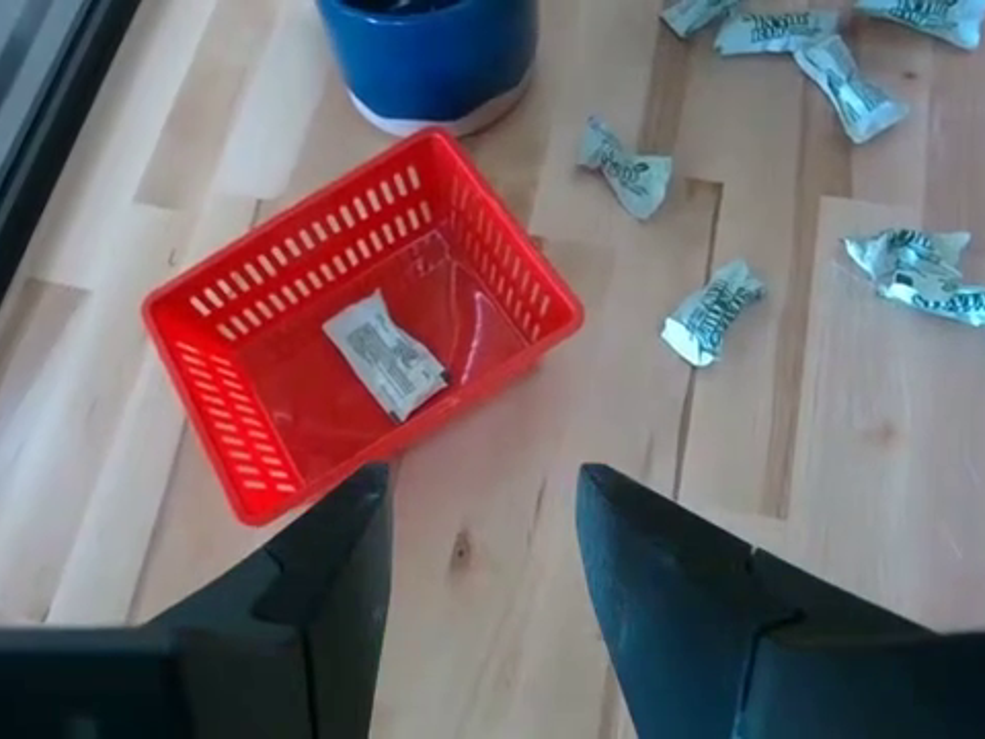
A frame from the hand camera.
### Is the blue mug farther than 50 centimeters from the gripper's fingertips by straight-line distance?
Nope

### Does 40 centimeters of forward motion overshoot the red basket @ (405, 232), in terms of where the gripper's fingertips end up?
Yep

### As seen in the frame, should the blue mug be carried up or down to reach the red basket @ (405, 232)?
Down

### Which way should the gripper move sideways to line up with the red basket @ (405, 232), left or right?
Left

